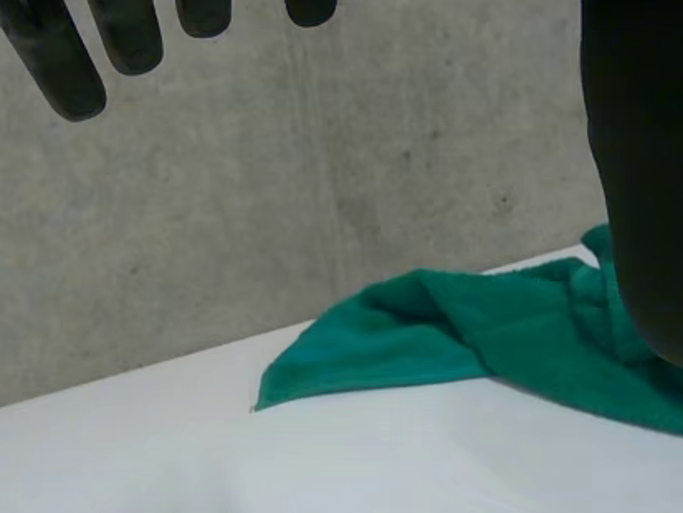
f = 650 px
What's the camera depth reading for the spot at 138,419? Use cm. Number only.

55.1

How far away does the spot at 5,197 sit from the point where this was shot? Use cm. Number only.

59.0

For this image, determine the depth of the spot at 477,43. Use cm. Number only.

71.2

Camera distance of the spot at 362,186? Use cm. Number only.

70.3

